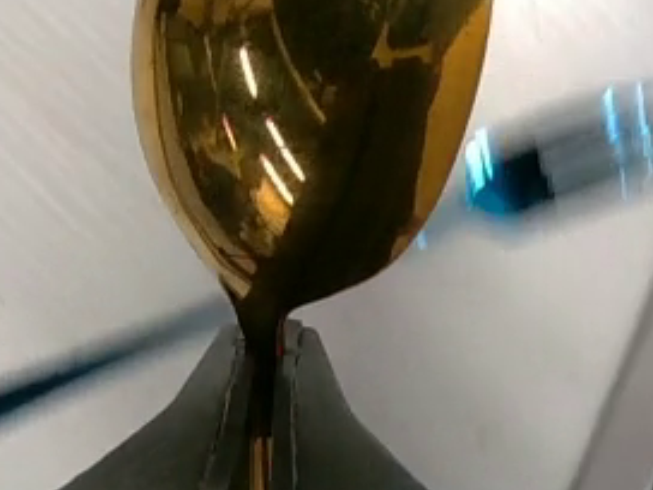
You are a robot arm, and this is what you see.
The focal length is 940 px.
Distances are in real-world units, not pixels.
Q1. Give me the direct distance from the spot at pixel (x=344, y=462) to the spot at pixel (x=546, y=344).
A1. 17.7 centimeters

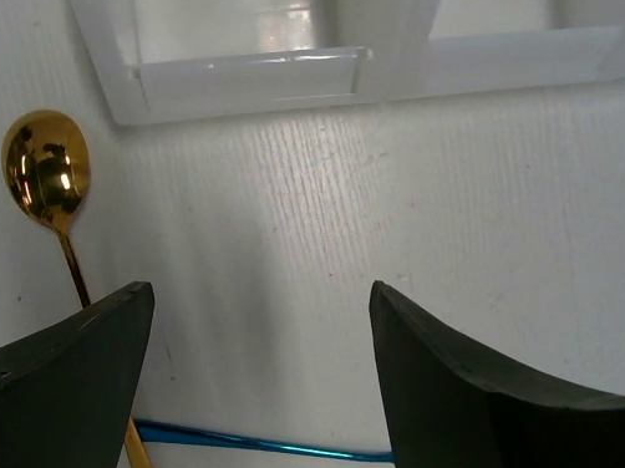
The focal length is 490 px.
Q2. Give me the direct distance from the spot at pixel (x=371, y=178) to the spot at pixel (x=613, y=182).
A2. 14.1 centimeters

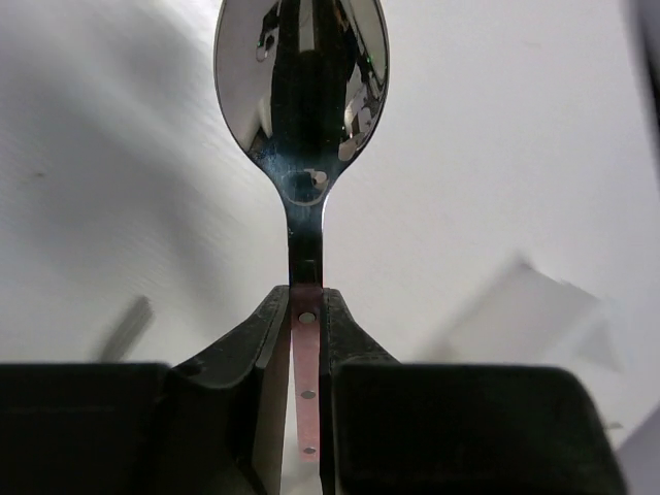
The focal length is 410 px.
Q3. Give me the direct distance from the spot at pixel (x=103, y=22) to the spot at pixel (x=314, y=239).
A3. 14.1 centimeters

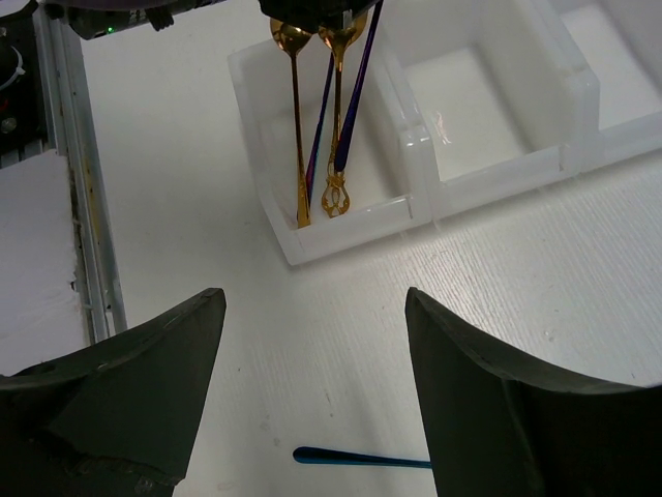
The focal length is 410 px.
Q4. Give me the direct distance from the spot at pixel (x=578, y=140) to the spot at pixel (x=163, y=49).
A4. 44.0 centimeters

